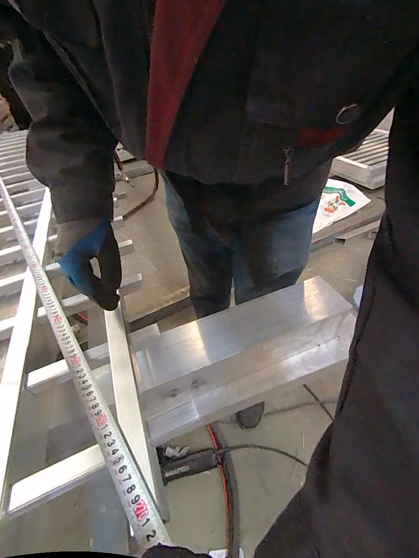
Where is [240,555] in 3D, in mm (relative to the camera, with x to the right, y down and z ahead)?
(85, 768, 680)

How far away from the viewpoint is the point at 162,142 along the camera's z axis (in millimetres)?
224

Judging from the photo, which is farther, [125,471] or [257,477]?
[257,477]

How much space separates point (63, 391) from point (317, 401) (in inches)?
34.82

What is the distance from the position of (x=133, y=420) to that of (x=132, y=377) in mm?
54

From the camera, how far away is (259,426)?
2.953 ft

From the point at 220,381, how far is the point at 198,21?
0.491m

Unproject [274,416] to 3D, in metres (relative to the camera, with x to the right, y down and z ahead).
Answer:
(0.243, 0.519, 0.919)

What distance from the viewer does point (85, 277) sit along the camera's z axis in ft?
1.109

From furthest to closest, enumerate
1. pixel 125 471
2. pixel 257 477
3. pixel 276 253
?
pixel 257 477
pixel 276 253
pixel 125 471

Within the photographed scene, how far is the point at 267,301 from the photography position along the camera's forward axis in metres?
0.511

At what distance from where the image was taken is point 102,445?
0.268 metres

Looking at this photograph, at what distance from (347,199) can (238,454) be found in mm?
1771

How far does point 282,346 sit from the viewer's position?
479 millimetres

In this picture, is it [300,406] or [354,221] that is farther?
[354,221]

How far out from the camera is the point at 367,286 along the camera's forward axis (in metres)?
0.221

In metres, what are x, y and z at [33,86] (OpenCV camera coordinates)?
(-0.227, -0.247, 0.315)

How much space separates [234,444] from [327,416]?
0.354m

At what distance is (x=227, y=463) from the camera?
82.7cm

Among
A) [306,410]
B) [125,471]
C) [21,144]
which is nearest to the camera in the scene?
[125,471]

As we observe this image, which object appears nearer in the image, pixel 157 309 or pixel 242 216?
pixel 242 216

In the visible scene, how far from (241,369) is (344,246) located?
1375 mm

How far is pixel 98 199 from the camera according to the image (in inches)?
13.38
